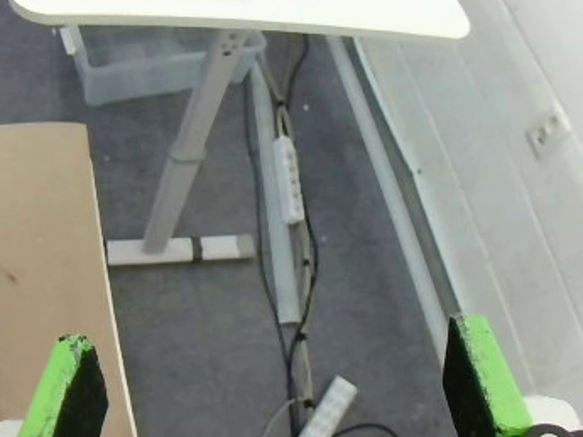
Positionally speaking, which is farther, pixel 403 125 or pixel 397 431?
pixel 403 125

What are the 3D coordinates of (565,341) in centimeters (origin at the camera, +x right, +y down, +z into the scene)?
(62.1, 28.2, 128.4)

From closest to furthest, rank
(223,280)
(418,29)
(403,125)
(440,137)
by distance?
(418,29) → (223,280) → (440,137) → (403,125)

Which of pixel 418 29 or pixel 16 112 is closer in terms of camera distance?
pixel 418 29

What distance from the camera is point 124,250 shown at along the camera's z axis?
1.426 meters

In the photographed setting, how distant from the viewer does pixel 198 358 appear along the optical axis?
139.0 cm

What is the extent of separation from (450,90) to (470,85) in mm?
80

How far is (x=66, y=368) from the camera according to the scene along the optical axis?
0.415ft

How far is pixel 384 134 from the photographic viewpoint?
1.838 meters

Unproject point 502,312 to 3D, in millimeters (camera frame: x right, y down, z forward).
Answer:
(529, 239, 1469)

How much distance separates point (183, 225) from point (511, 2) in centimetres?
97.5

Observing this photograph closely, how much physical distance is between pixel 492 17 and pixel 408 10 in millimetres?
756

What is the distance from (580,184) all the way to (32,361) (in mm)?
1150

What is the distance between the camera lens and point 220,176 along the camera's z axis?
5.373 ft

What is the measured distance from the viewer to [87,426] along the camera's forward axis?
12.9 centimetres

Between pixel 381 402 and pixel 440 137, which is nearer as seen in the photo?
pixel 381 402

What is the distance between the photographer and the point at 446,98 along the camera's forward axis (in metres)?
1.591

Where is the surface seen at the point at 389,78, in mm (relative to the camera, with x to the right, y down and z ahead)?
(299, -427, 1824)

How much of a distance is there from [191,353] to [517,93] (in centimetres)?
97.1

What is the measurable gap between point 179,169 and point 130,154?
53.9 centimetres

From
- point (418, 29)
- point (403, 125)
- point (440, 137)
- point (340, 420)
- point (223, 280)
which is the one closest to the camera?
point (418, 29)

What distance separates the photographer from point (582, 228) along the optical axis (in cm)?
121.9

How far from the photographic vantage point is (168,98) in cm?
169.5
